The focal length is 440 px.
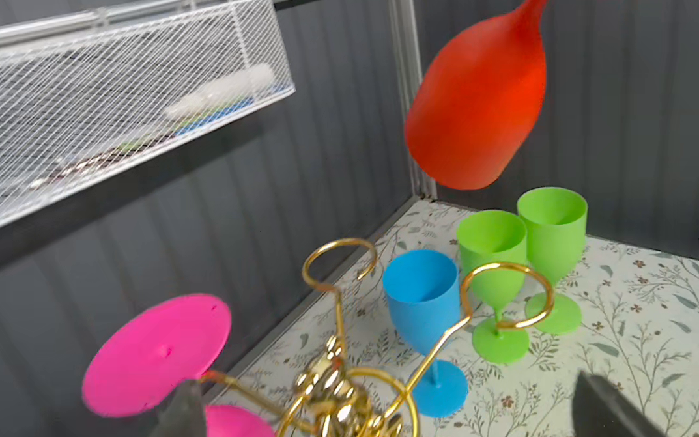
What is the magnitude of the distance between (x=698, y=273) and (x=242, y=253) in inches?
26.10

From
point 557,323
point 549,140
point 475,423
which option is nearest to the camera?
point 475,423

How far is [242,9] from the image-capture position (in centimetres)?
43.3

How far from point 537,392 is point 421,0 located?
2.079ft

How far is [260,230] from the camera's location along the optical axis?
69.1 cm

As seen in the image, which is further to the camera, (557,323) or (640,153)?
(640,153)

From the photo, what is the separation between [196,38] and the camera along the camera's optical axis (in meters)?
0.418

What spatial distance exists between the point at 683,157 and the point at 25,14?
0.847 meters

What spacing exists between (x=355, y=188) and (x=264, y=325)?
0.897 ft

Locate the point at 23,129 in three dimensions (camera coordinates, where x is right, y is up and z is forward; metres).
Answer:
(-0.245, 0.066, 0.350)

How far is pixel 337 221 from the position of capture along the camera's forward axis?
0.820m

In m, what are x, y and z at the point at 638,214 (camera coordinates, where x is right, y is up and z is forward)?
(0.498, 0.007, 0.717)

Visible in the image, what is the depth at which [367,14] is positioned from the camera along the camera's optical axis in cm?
76.0

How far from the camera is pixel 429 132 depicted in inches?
10.50

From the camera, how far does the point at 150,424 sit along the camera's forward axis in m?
0.087

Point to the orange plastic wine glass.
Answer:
[480, 112]

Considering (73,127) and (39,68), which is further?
(73,127)

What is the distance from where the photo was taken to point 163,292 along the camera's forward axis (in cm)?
59.6
